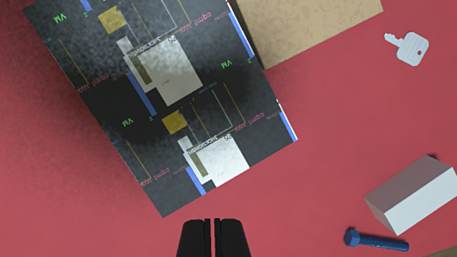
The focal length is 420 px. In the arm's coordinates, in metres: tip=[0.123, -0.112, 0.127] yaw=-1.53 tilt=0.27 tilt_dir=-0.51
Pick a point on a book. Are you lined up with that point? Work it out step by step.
Book: pixel (164, 74)
Where the gripper would land: (165, 91)
Offset right in the image ~ 0.001 m
Offset up in the image ~ 0.013 m
Image right, in the arm's axes = (cos(yaw), sin(yaw)) = (cos(-1.53), sin(-1.53)) = (0.041, -0.999)
Image up, in the arm's axes = (-sin(yaw), cos(yaw)) = (0.999, 0.041)
Move = offset right * image right + offset up * image up = 0.001 * (0.041, -0.999) + 0.013 * (0.999, 0.041) = (0.013, 0.000) m
Goal = tip + move = (0.123, -0.112) + (0.013, 0.000) = (0.136, -0.112) m
Distance to move = sqrt(0.013**2 + 0.000**2) = 0.013 m
Lined up (within 0.02 m)? 0.013 < 0.02, so yes
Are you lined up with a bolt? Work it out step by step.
Bolt: pixel (373, 242)
Where the gripper would land: (165, 91)
Offset right in the image ~ 0.196 m
Offset up in the image ~ -0.161 m
Image right, in the arm's axes = (cos(yaw), sin(yaw)) = (cos(-1.53), sin(-1.53)) = (0.041, -0.999)
Image up, in the arm's axes = (-sin(yaw), cos(yaw)) = (0.999, 0.041)
Move = offset right * image right + offset up * image up = 0.196 * (0.041, -0.999) + (-0.161) * (0.999, 0.041) = (-0.153, -0.202) m
Goal = tip + move = (0.123, -0.112) + (-0.153, -0.202) = (-0.030, -0.314) m
Distance to move = sqrt((-0.153)**2 + (-0.202)**2) = 0.253 m
Lined up (within 0.02 m)? 0.253 >= 0.02, so no
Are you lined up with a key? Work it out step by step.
Key: pixel (409, 47)
Where the gripper would land: (165, 91)
Offset right in the image ~ 0.217 m
Offset up in the image ~ 0.022 m
Image right, in the arm's axes = (cos(yaw), sin(yaw)) = (cos(-1.53), sin(-1.53)) = (0.041, -0.999)
Image up, in the arm's axes = (-sin(yaw), cos(yaw)) = (0.999, 0.041)
Move = offset right * image right + offset up * image up = 0.217 * (0.041, -0.999) + 0.022 * (0.999, 0.041) = (0.031, -0.216) m
Goal = tip + move = (0.123, -0.112) + (0.031, -0.216) = (0.154, -0.328) m
Distance to move = sqrt(0.031**2 + (-0.216)**2) = 0.218 m
Lined up (within 0.02 m)? 0.218 >= 0.02, so no
